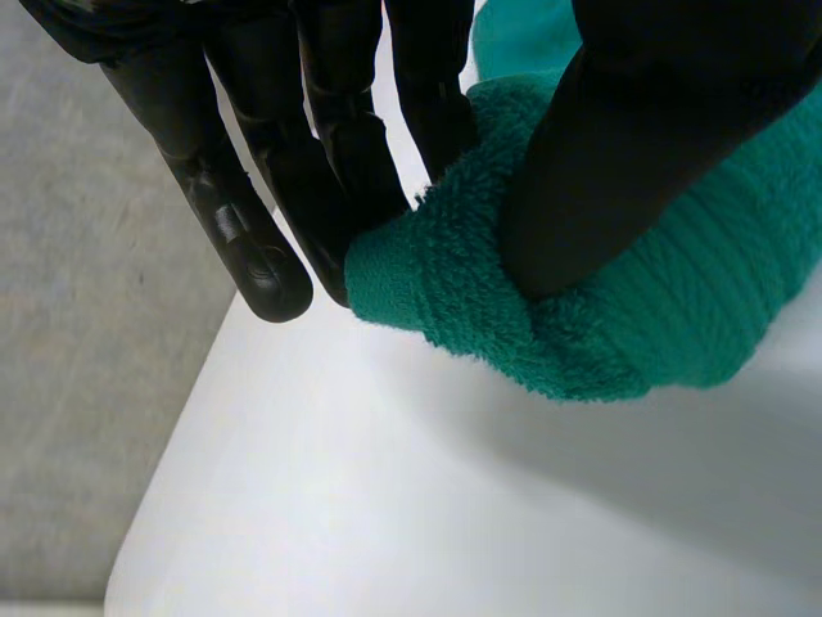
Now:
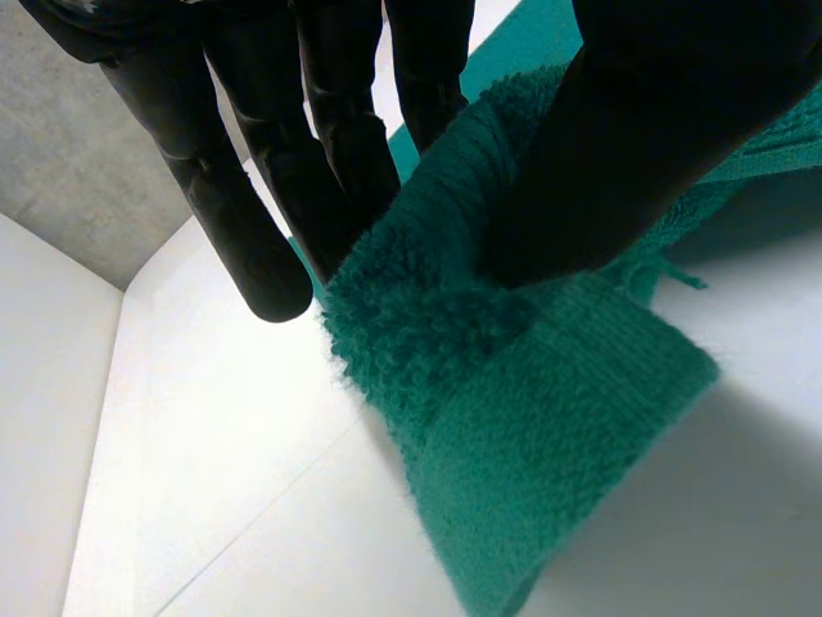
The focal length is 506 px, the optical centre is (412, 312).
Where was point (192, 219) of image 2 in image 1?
[150, 491]
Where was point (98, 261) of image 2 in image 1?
[59, 587]
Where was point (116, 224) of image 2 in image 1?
[67, 537]
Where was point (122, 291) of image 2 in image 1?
[99, 601]
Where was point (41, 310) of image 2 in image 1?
out of view
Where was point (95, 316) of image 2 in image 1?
out of view
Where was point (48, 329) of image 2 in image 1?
out of view
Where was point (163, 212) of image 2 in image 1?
[116, 498]
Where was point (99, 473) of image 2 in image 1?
out of view
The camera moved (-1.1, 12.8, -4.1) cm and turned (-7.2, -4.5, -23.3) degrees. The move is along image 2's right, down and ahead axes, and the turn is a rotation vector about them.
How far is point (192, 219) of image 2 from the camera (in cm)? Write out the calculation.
In image 1: (150, 491)
Lens distortion: small
Without the rotation = (150, 491) rotated by (7.2, 4.5, 23.3) degrees = (169, 317)
Parallax in y = 317 − 219 = 98 px
Pixels from centre = 317 − 312 = 5 px
Depth = (focal length × move down − pixels from centre × move ahead) ÷ parallax = (506 × 12.8 − 5 × (-4.1)) ÷ 98 = (6476.8 − (-20.5)) ÷ 98 = 6497.3 ÷ 98 = 66.3 cm
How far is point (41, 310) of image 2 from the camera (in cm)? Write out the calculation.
In image 1: out of view, so can't triangulate
Depth by eye ≈ 50.7 cm
